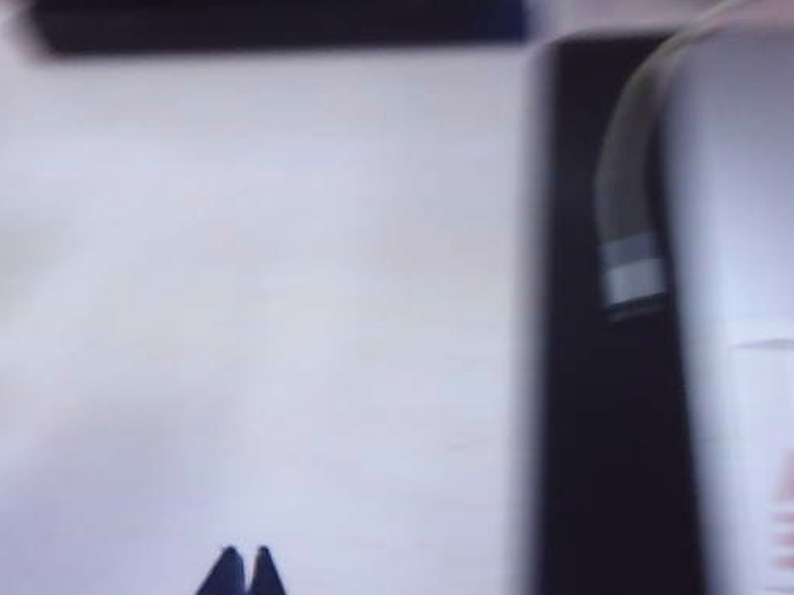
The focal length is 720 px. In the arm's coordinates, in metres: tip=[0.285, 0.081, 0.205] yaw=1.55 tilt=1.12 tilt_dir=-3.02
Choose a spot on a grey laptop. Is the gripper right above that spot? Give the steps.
Grey laptop: pixel (753, 333)
Going straight down, the gripper lands: below the image
Gap right in the image ≈ 0.115 m
Gap up in the image ≈ 0.096 m
Image right, in the arm's axes = (cos(yaw), sin(yaw)) = (cos(1.55), sin(1.55)) = (0.021, 1.000)
Image up, in the arm's axes = (-sin(yaw), cos(yaw)) = (-1.000, 0.021)
Move = gap right × image right + gap up × image up = 0.115 × (0.021, 1.000) + 0.096 × (-1.000, 0.021) = (-0.094, 0.117) m
Target = tip + move = (0.285, 0.081) + (-0.094, 0.117) = (0.191, 0.198) m
Length of the move = √((-0.094)² + 0.117²) = 0.150 m
Lined up (within 0.02 m)? 0.150 ≥ 0.02, so no
